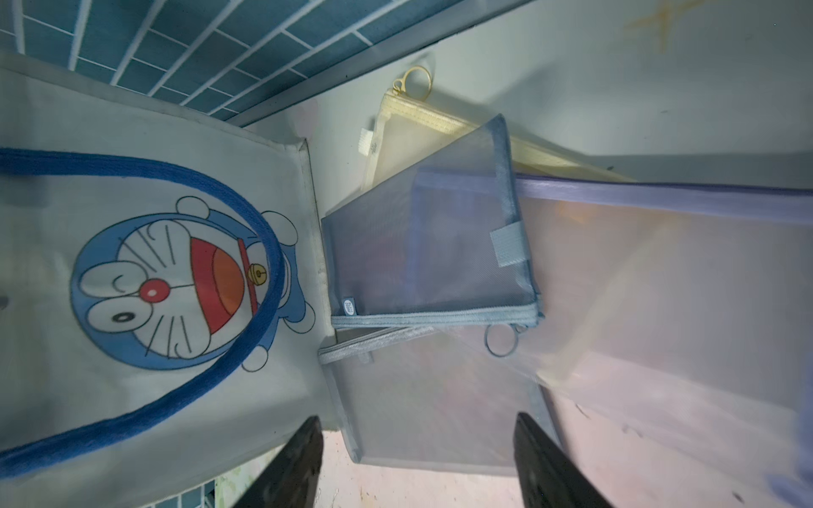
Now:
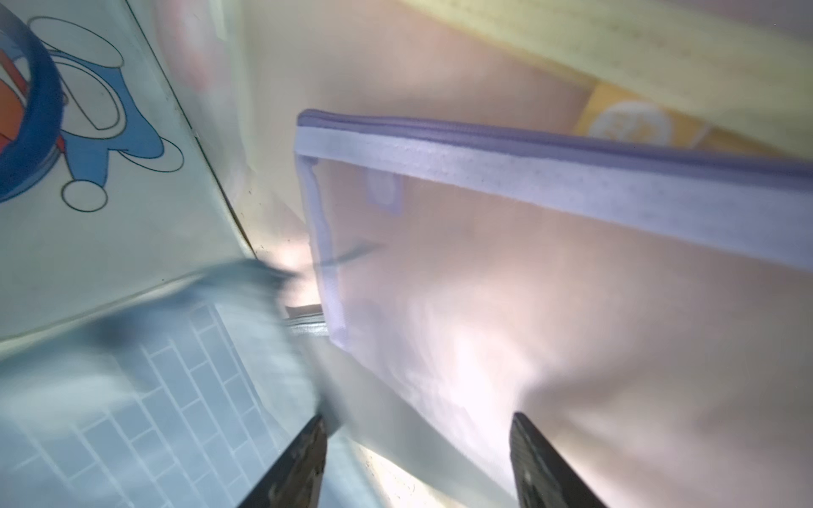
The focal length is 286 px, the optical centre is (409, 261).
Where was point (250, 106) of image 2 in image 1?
[427, 360]
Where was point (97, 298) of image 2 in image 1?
[236, 450]
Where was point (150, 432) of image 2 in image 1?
out of view
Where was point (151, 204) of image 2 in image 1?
[289, 363]
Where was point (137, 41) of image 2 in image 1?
[311, 225]
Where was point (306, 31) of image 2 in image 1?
[517, 392]
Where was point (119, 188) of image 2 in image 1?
[275, 349]
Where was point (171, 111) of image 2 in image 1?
[317, 282]
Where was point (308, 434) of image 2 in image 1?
on the gripper
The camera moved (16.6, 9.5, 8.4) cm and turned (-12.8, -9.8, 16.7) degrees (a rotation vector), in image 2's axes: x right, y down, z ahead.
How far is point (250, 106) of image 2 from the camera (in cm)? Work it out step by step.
In image 1: (427, 360)
Lens distortion: small, but non-square pixels can throw off triangulation
Estimated depth: about 16.8 cm
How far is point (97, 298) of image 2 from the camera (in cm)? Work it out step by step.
In image 1: (236, 450)
Lens distortion: small, but non-square pixels can throw off triangulation
Estimated depth: about 20.8 cm
